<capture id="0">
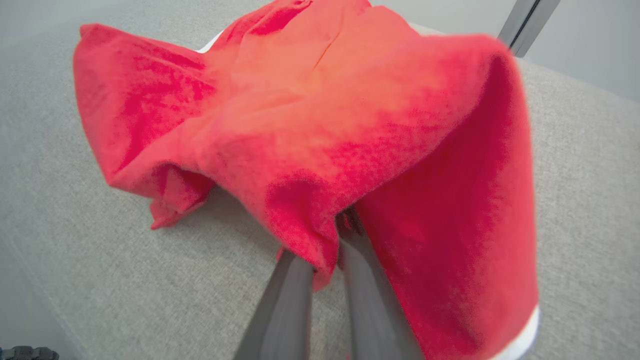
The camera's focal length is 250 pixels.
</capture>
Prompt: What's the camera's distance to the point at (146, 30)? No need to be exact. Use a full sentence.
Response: From where the picture was taken, the point at (146, 30) is about 12 inches away.

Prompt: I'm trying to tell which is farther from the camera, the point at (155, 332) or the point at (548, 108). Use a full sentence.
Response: Comparing how far the point at (155, 332) and the point at (548, 108) are from the camera, the farther is the point at (548, 108).

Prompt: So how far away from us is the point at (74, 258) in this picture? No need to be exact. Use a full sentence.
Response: The camera sees the point at (74, 258) at a depth of 6 inches.

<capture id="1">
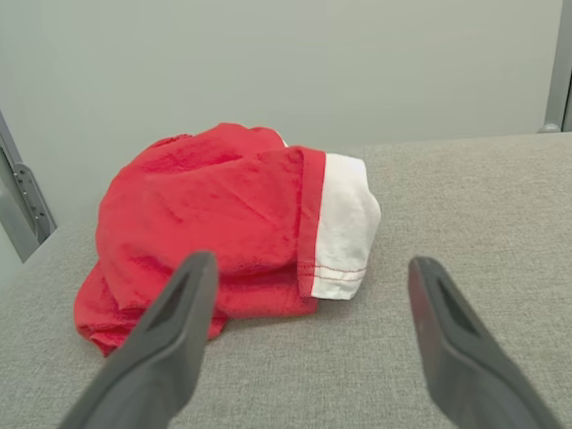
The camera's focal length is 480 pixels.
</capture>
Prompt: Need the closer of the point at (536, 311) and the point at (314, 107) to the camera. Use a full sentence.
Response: Checking the point at (536, 311) against the point at (314, 107), the one with less depth is the point at (536, 311).

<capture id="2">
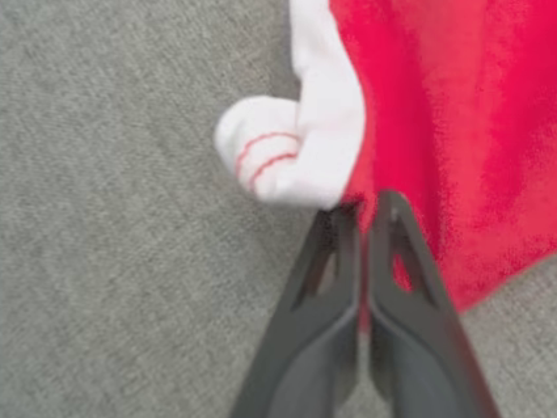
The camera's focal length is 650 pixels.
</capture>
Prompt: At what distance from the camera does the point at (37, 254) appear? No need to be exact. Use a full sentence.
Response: From the viewpoint of this photo, the point at (37, 254) is 6 inches away.

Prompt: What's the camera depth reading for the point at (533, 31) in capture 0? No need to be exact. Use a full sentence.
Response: The estimated depth of the point at (533, 31) in capture 0 from the camera is 21 inches.

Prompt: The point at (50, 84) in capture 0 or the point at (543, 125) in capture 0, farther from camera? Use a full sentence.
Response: Of the point at (50, 84) in capture 0 and the point at (543, 125) in capture 0, the one with the larger depth is the point at (50, 84) in capture 0.

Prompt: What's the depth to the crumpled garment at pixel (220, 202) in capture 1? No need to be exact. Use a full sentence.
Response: From where the picture was taken, the crumpled garment at pixel (220, 202) in capture 1 is about 11 inches away.

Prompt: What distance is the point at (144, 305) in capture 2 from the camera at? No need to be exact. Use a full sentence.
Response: The camera is separated from the point at (144, 305) in capture 2 by 6 inches.

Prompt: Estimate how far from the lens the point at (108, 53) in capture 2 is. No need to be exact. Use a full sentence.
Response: The depth at the point at (108, 53) in capture 2 is 6 inches.

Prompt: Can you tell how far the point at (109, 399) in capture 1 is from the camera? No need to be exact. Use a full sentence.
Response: The point at (109, 399) in capture 1 lies at roughly 3 inches from the camera.

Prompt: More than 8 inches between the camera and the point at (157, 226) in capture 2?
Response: No.

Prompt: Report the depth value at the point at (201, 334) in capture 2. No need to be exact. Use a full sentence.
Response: The image puts the point at (201, 334) in capture 2 at a depth of 5 inches.

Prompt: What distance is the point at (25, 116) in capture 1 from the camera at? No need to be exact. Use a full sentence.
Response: The depth of the point at (25, 116) in capture 1 is 35 inches.

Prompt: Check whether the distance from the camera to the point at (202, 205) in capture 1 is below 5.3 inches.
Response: No.

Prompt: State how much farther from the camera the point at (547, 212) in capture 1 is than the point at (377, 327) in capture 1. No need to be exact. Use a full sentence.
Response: Relative to the point at (377, 327) in capture 1, the point at (547, 212) in capture 1 is further back by 3 inches.

